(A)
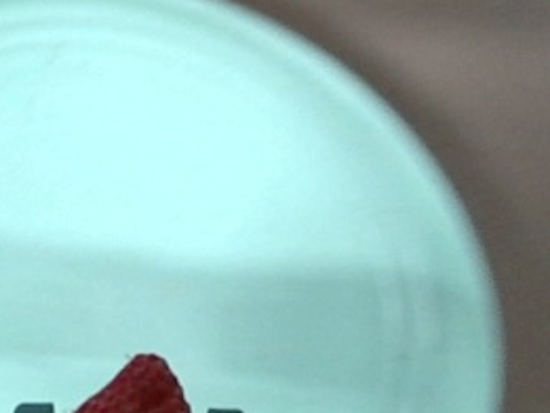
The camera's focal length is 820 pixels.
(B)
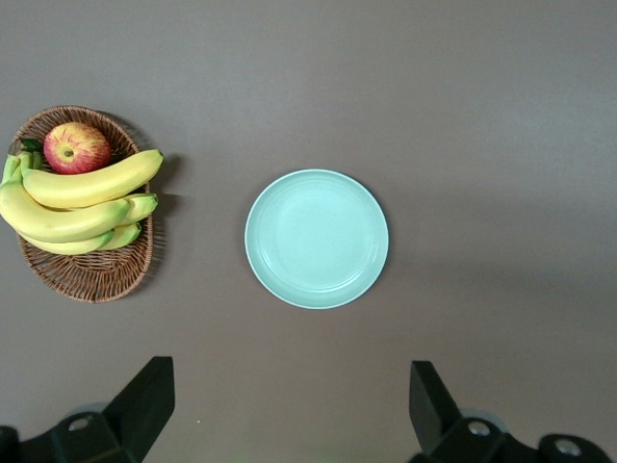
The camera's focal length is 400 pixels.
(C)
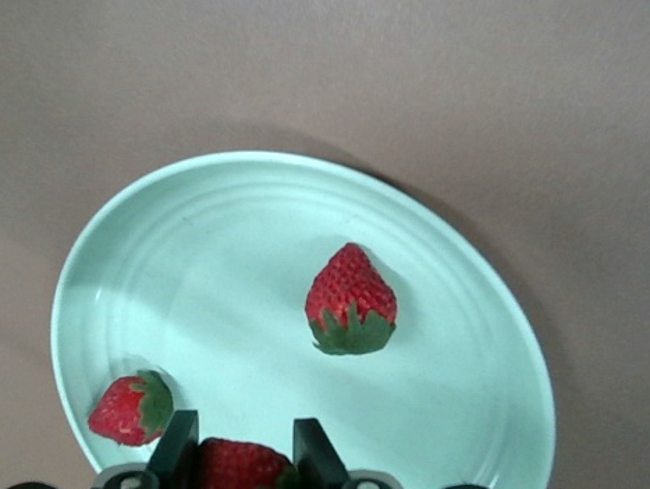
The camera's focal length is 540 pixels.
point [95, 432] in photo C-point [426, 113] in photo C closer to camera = point [426, 113] in photo C
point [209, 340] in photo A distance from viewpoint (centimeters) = 21.5
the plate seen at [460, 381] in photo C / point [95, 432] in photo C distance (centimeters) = 15.9
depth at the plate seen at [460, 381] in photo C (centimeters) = 20.5
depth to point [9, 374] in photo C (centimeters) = 27.3
